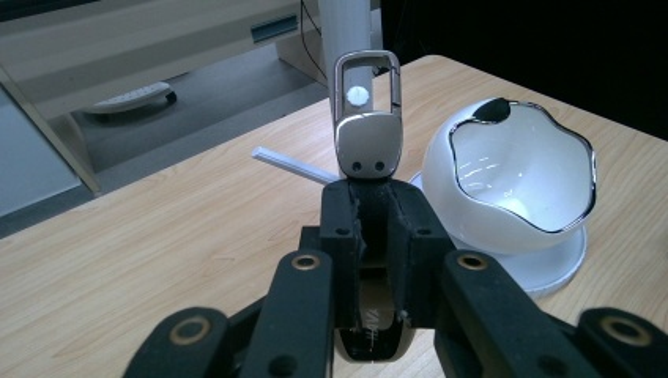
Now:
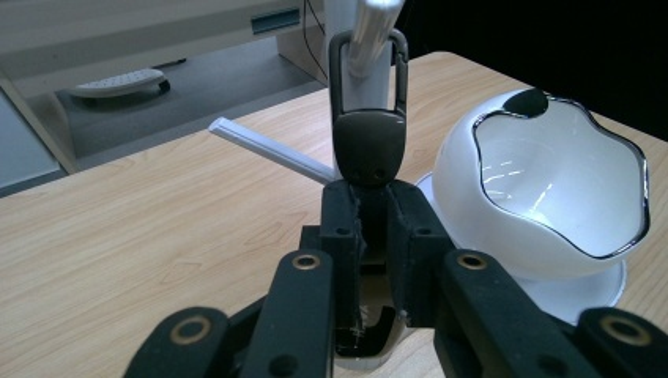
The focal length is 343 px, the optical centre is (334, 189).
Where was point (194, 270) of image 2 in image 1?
[229, 263]
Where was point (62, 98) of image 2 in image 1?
[75, 116]
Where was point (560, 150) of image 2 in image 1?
[528, 145]
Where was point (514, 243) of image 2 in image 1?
[485, 225]
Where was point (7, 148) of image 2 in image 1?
[32, 168]
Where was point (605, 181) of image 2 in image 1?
[564, 170]
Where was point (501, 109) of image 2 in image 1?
[471, 118]
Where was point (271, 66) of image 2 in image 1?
[272, 71]
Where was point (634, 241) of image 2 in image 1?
[582, 216]
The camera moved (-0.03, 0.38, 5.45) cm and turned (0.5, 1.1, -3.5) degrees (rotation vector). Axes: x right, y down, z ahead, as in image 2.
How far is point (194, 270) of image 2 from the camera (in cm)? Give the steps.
Same point in image 1: (229, 263)
Lens distortion: small
Without the rotation = (229, 263) rotated by (-0.5, -1.1, 3.5) degrees = (217, 260)
Disparity in x = 217 - 194 = 23 px
Pixels from centre = 217 - 334 = -117 px
Depth = (focal length × move right - pixels from centre × move ahead) / disparity = (343 × (-0.03) - (-117) × 5.45) / 23 = (-10.29 - (-637.65)) / 23 = 627.36 / 23 = 27.3 cm
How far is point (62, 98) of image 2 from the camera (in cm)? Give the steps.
Same point in image 1: (75, 116)
Lens distortion: small
Without the rotation = (75, 116) rotated by (-0.5, -1.1, 3.5) degrees = (70, 102)
Disparity in x = 70 - 62 = 8 px, too small to triangulate
Depth ≈ 171.8 cm
